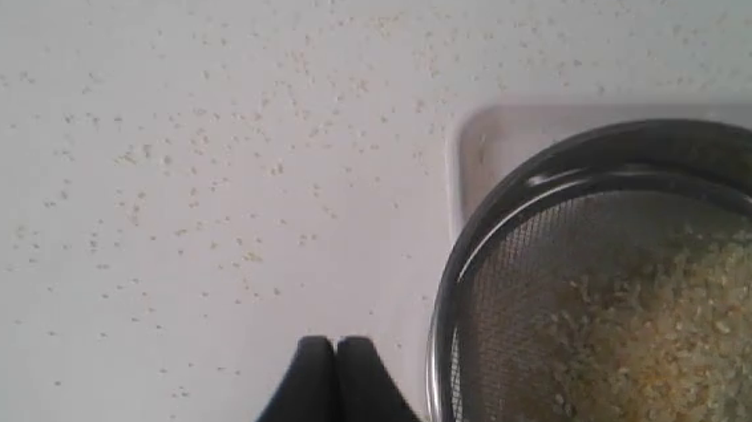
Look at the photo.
| tool tip to the sieve near (611,193) along axis | 0.18 metres. |
| fingertip-to-sieve near (611,193) lateral offset | 0.13 metres to the right. |
